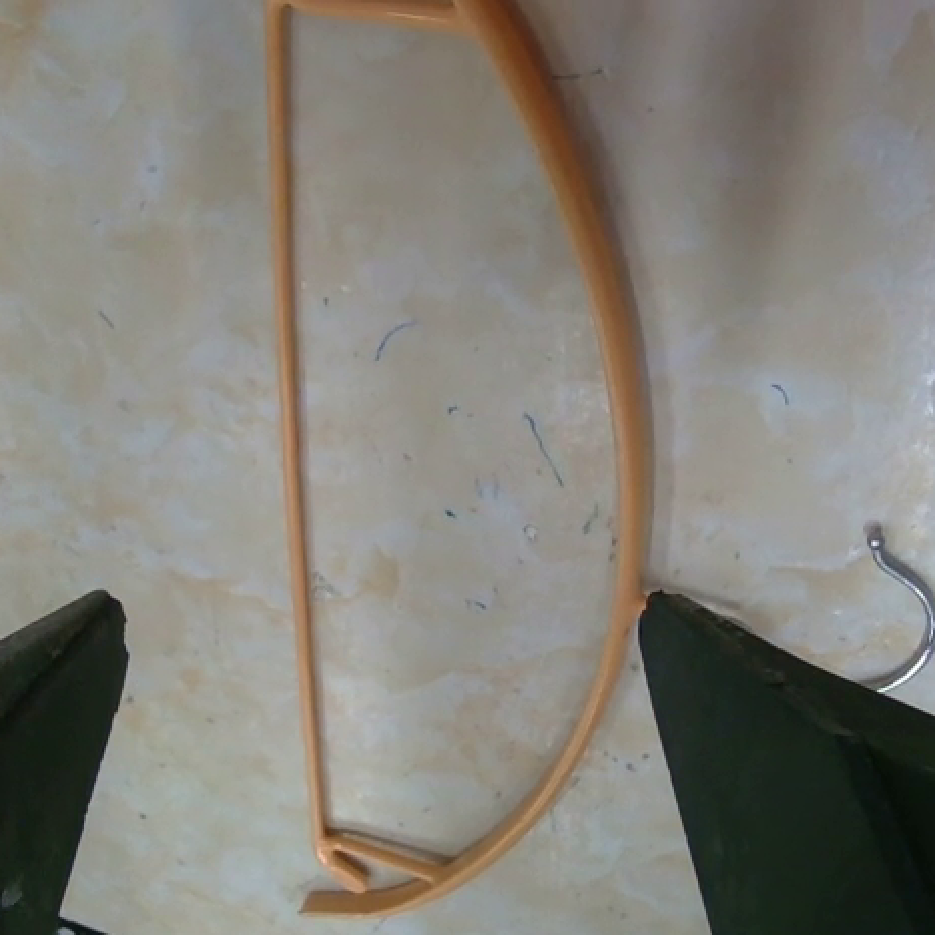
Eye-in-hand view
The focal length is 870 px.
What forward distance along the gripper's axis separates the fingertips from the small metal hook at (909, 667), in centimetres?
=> 3.7 cm along the approach axis.
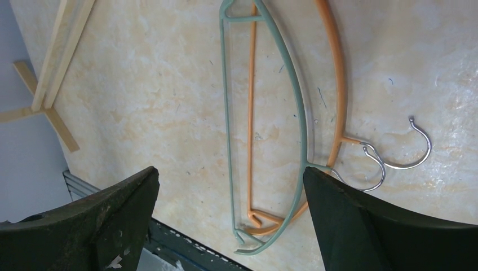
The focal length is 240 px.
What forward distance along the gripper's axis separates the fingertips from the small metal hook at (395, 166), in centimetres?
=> 5.8 cm along the approach axis.
